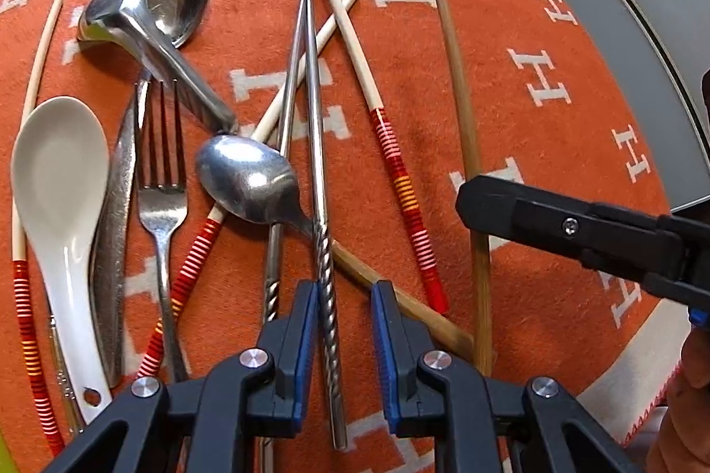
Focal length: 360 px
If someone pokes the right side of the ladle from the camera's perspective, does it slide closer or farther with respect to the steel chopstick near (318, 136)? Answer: Farther
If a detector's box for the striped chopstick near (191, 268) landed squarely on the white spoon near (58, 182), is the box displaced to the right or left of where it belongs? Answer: Left
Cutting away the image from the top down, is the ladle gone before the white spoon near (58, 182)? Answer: Yes
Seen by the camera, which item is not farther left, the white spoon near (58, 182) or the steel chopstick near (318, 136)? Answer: The steel chopstick
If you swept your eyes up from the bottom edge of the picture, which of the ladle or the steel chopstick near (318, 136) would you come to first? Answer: The steel chopstick
